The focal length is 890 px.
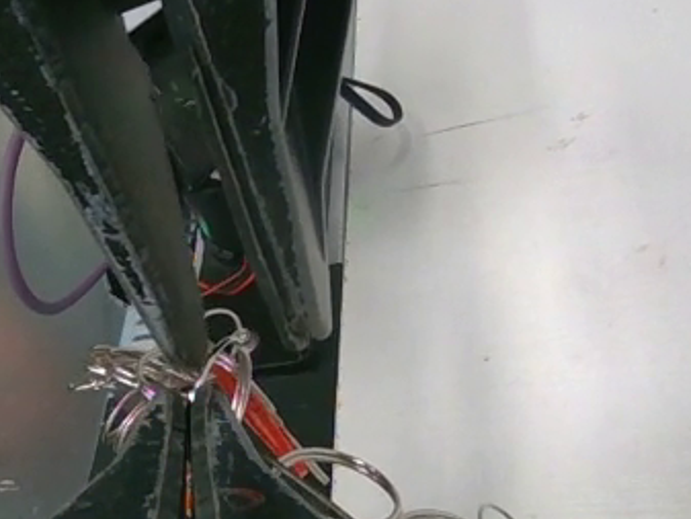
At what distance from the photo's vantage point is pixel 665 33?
1.663 ft

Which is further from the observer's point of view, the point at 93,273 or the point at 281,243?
the point at 93,273

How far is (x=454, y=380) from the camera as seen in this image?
0.403 m

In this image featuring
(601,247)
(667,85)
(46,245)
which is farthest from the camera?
(46,245)

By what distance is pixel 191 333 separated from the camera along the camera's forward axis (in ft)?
0.484

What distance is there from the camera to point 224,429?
119 millimetres

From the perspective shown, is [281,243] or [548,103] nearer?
[281,243]

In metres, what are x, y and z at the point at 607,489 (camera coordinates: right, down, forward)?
(0.098, 0.088, 0.352)

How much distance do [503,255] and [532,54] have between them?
14.7 cm

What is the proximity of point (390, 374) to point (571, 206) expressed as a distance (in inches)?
4.79

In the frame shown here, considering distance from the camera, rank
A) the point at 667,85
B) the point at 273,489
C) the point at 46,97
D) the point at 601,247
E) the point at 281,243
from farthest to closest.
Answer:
the point at 667,85
the point at 601,247
the point at 281,243
the point at 46,97
the point at 273,489

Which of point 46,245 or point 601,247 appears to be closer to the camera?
point 601,247

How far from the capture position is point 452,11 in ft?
1.898

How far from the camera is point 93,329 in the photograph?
1.622 feet

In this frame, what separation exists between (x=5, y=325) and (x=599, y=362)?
13.33 inches

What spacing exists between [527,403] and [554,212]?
4.26 inches

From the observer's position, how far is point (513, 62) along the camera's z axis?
0.531 m

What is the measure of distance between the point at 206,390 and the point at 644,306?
301mm

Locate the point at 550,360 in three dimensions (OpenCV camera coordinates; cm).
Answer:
(8.5, 4.4, 39.6)

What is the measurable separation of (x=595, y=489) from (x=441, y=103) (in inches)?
9.85

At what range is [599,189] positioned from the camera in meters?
0.451

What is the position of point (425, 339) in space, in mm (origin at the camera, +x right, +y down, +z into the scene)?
(35, 38, 422)

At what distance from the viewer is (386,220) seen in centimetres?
48.0
